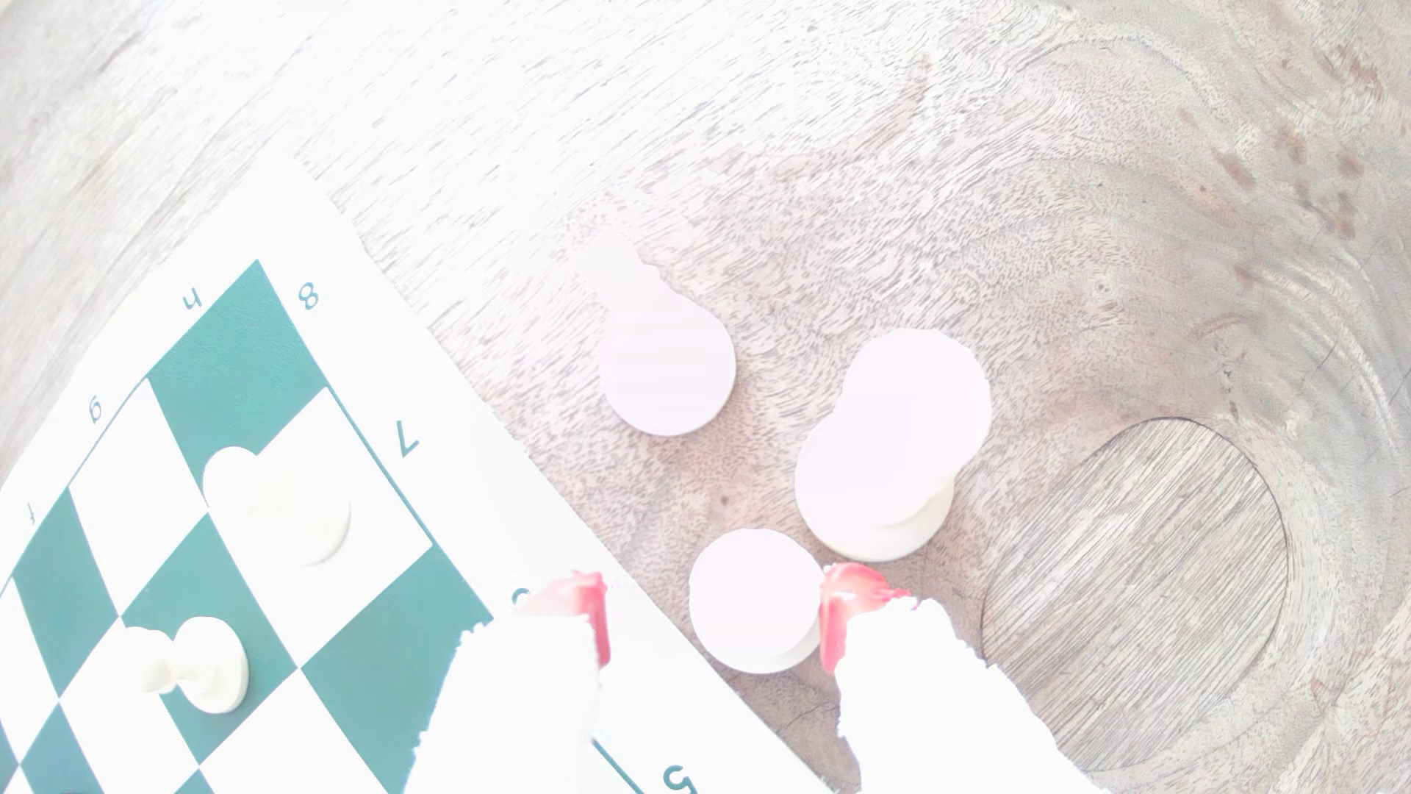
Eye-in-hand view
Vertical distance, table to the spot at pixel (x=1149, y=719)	0.0 cm.
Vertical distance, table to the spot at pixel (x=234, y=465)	2.8 cm.
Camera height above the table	14.3 cm.
